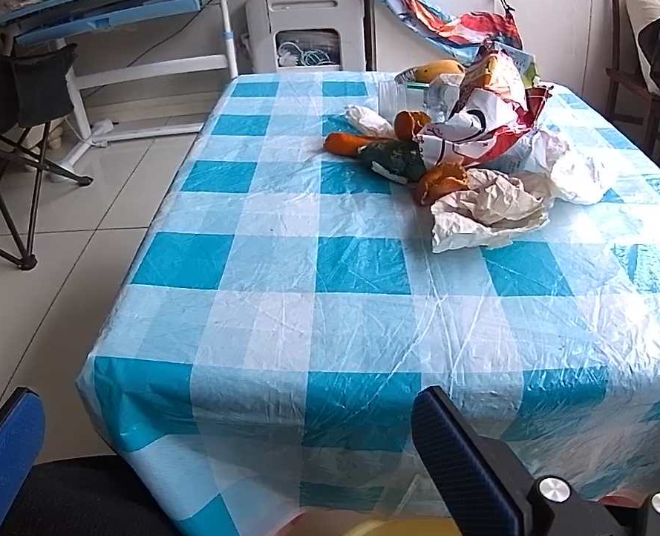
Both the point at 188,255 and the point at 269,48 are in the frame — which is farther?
the point at 269,48

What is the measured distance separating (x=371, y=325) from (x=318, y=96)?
0.362 m

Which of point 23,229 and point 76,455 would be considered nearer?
point 76,455

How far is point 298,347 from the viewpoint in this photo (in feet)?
0.730

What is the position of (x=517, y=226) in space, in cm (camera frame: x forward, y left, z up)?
(28.0, -12.4, 2.6)

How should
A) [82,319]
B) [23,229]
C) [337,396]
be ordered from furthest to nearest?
[23,229]
[82,319]
[337,396]

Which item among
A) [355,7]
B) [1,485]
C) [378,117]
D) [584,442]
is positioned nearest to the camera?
[1,485]

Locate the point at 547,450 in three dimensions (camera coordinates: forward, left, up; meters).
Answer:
(0.242, -0.139, -0.108)

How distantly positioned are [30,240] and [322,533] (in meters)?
0.941

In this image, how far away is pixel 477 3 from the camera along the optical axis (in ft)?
3.959

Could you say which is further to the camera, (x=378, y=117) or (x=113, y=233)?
(x=113, y=233)

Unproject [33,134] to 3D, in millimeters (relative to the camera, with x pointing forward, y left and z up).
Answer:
(1228, 957, 453)

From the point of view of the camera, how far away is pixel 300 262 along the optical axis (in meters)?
0.278

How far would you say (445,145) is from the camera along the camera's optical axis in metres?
0.309

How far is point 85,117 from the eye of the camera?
1.413 m

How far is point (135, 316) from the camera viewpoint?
23.5cm

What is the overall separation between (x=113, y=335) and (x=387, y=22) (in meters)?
1.332

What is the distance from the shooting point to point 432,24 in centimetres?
120.5

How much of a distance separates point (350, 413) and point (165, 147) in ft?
4.705

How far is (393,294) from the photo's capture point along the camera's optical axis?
0.256 meters

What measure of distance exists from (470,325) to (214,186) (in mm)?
222

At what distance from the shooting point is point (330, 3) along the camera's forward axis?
3.978 ft

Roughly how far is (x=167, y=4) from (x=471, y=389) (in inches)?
45.63
